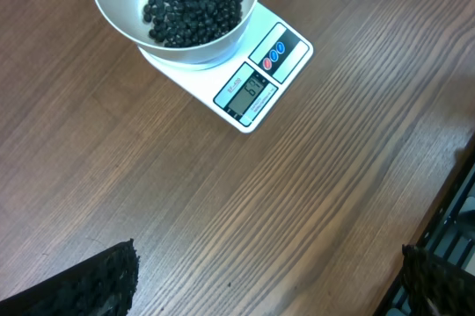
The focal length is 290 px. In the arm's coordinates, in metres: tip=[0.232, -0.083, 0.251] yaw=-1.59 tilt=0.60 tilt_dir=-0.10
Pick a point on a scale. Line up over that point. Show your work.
Scale: pixel (238, 82)
Where the gripper would land: (261, 215)
Gap right in the image ~ -0.032 m
Gap up in the image ~ 0.163 m
Image right, in the arm's axes = (cos(yaw), sin(yaw)) = (cos(-1.59), sin(-1.59)) = (-0.019, -1.000)
Image up, in the arm's axes = (-sin(yaw), cos(yaw)) = (1.000, -0.019)
Move = gap right * image right + gap up * image up = -0.032 * (-0.019, -1.000) + 0.163 * (1.000, -0.019) = (0.164, 0.029) m
New position = tip + move = (0.232, -0.083) + (0.164, 0.029) = (0.396, -0.054) m
Length of the move = sqrt(0.164**2 + 0.029**2) = 0.167 m
Already lined up (within 0.02 m)? 0.167 >= 0.02, so no
